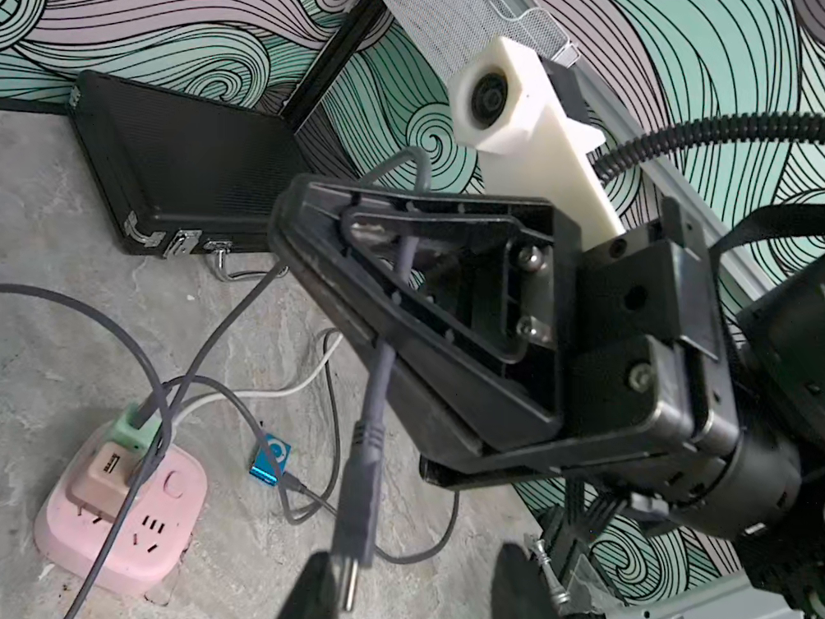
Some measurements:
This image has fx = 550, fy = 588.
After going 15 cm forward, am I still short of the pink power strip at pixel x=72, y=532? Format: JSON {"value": true}
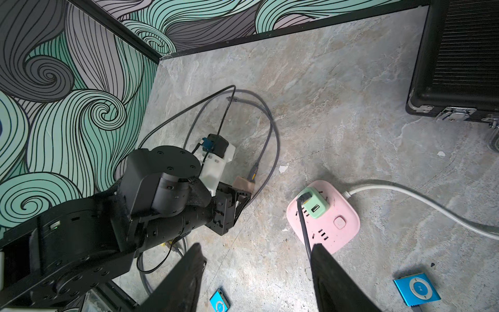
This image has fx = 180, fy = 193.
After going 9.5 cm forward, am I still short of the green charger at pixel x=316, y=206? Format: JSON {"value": true}
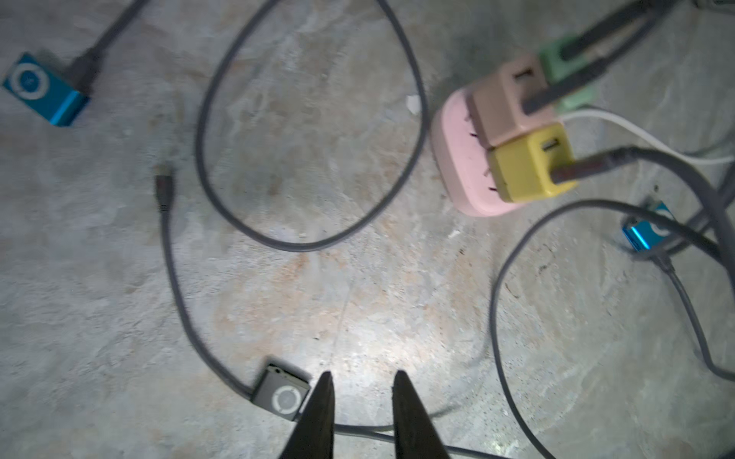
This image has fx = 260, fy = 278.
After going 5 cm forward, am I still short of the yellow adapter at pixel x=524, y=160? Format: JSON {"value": true}
